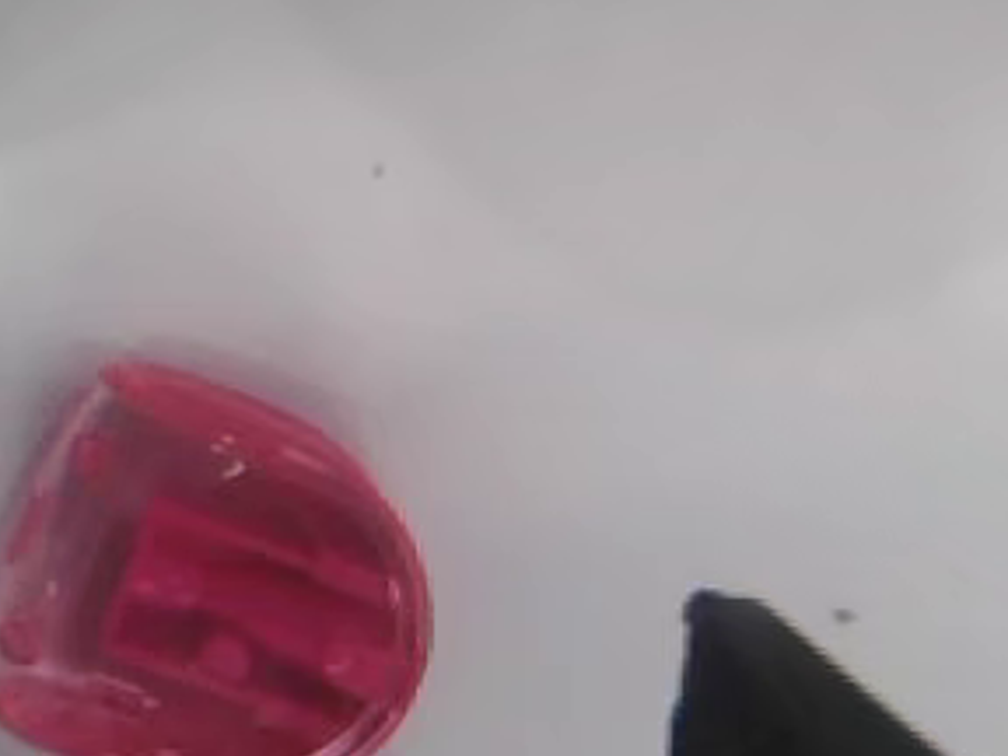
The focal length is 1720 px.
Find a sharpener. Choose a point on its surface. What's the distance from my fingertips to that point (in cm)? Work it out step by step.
Where the fingertips would meet: pixel (299, 726), depth ≈ 12.0 cm
Sharpener: pixel (201, 631), depth ≈ 15.7 cm
Ahead = object depth - fingertip depth = 15.7 - 12.0 = 3.7 cm
Right of the fingertips ≈ -0.8 cm
Down from the fingertips ≈ 0.1 cm
Total distance = sqrt(ahead^2 + right^2 + down^2) = sqrt(3.7^2 + (-0.8)^2 + 0.1^2) = 3.8 cm
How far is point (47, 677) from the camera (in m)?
0.156
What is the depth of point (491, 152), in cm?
17.3
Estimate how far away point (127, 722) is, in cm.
15.7
